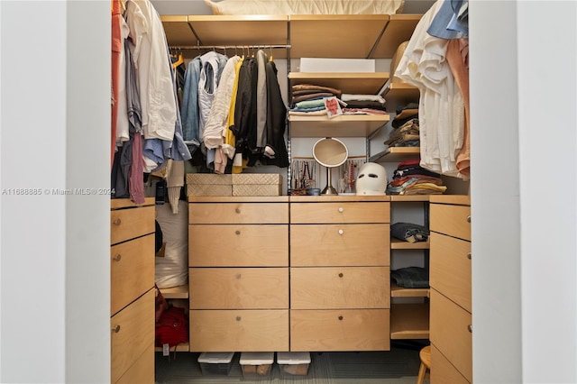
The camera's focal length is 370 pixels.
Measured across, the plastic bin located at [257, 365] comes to 18cm.
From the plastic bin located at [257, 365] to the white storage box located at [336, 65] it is 189cm.
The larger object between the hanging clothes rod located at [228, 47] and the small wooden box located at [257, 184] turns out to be the hanging clothes rod.
